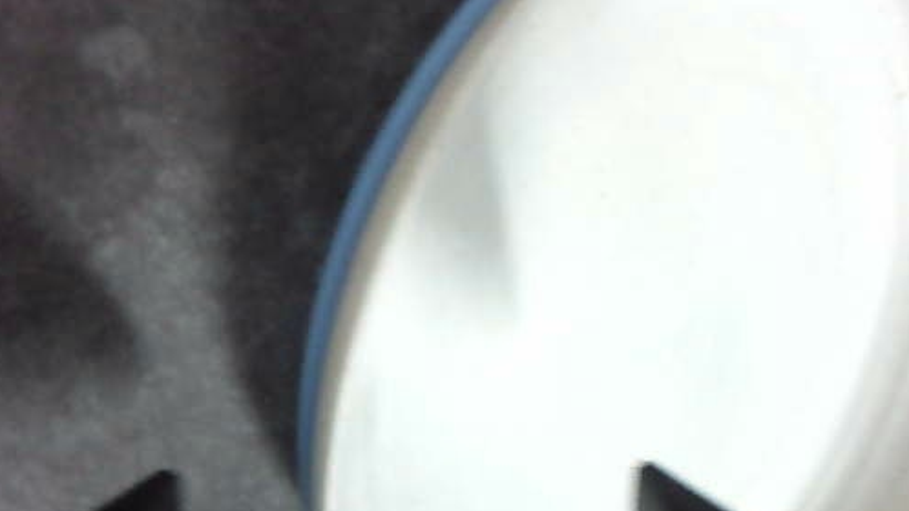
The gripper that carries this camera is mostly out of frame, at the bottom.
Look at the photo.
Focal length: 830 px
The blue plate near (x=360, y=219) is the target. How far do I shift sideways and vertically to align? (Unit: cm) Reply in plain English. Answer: Shift it 0.8 centimeters left and 3.8 centimeters up.
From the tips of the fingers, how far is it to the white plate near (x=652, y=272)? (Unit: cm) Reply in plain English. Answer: 7.9 centimeters in a straight line.
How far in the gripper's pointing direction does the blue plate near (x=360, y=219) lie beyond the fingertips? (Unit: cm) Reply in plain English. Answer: Still 1.3 centimeters.
